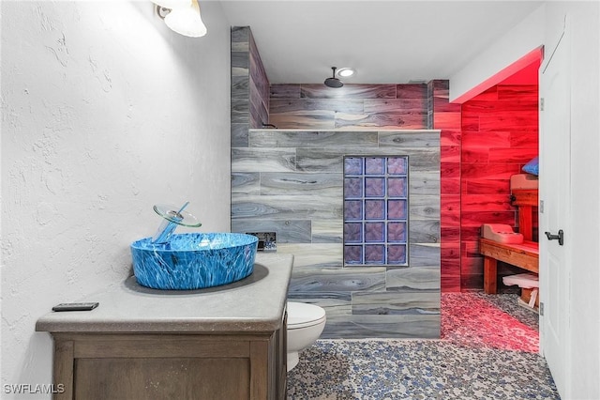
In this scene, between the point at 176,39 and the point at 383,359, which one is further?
the point at 383,359

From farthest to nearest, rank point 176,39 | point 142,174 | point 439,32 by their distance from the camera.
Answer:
point 439,32, point 176,39, point 142,174

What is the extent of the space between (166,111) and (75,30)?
55 centimetres

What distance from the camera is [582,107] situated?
5.13 ft

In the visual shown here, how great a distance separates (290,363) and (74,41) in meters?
1.79

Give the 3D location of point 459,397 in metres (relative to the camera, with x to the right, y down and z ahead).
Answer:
(0.91, 1.13, 1.88)

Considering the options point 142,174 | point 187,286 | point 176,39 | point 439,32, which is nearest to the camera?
point 187,286

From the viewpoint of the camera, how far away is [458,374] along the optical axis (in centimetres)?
212

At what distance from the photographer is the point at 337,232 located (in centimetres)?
263

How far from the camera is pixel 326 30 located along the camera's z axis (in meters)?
2.65

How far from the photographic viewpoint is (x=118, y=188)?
1.06 metres

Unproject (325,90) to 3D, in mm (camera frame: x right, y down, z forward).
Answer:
(309, -1310, 3951)

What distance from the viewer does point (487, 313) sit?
3191 millimetres

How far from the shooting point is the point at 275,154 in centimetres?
260

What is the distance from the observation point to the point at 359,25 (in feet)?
8.47

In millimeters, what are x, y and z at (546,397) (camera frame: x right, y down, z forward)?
(1407, 1128, 1883)

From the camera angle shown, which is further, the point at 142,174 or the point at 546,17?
the point at 546,17

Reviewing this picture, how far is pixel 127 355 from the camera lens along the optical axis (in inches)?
30.2

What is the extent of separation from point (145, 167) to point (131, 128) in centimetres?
16

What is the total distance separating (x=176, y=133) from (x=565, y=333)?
223 centimetres

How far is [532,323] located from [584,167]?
6.66 ft

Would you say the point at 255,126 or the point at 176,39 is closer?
the point at 176,39

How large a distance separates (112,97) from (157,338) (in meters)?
0.74
